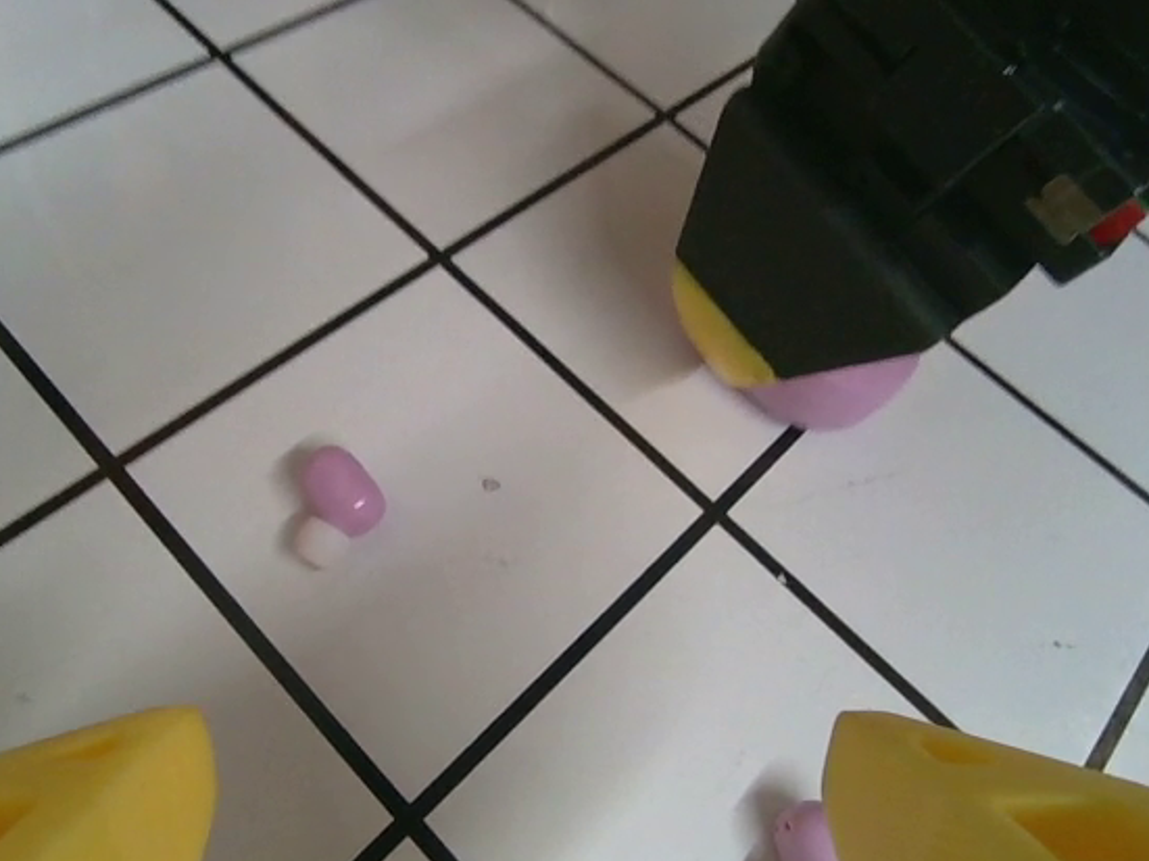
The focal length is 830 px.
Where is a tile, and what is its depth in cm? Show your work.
Position in the image: (532, 513)
Edges: (282, 370), (554, 655)
Size in the image = sqrt((554 - 282)^2 + (655 - 370)^2) = 394 px
True size: about 9.4 cm
Depth = focal length * true size / size in the image = 830 * 9.4 / 394 = 19.8 cm
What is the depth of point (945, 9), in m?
0.117
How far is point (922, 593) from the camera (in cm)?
20.1
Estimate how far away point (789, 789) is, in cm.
17.4
